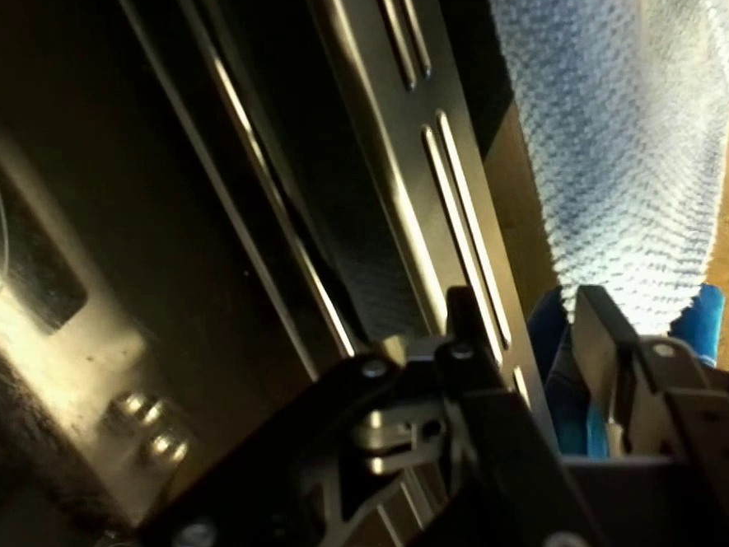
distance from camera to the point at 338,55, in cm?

16.5

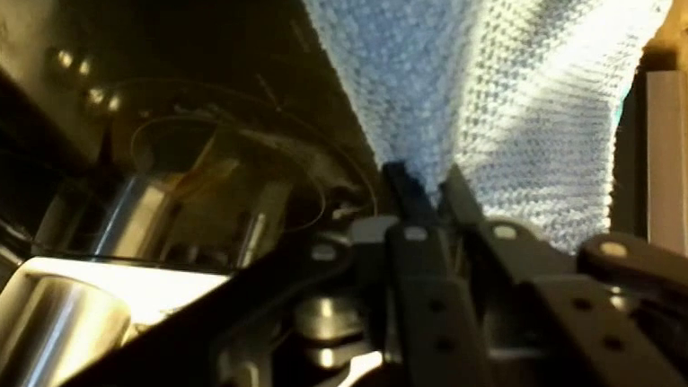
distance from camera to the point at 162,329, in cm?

10.0

